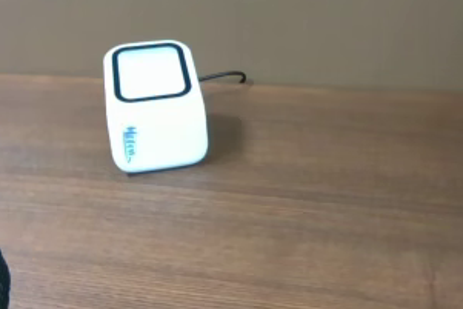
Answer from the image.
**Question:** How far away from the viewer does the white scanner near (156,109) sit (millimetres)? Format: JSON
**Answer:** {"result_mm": 463}

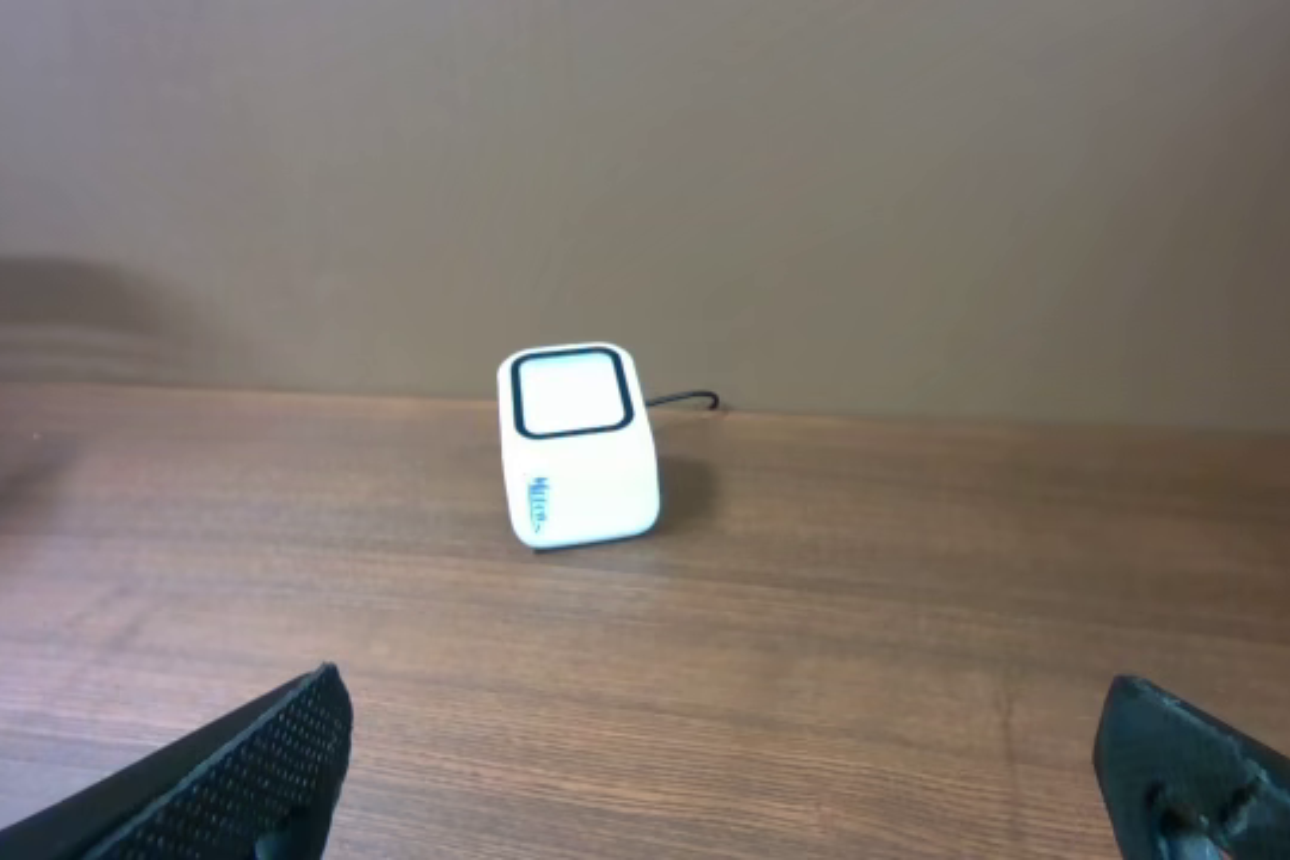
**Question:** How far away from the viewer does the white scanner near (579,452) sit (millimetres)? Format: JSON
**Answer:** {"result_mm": 462}

